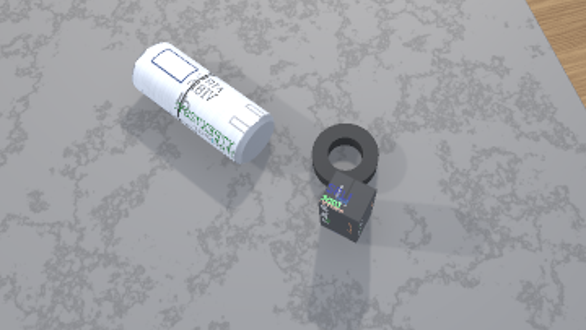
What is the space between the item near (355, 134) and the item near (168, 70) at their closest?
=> roughly 4.0 cm
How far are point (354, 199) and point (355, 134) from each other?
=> roughly 9.4 cm
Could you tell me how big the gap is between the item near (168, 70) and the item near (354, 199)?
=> roughly 8.1 cm
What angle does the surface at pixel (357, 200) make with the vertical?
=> roughly 89°
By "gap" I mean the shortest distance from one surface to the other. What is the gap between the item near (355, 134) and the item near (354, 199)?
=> roughly 0.5 cm
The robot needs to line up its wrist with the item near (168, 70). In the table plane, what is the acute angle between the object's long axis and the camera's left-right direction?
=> roughly 39°
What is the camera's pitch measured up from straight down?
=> roughly 21°
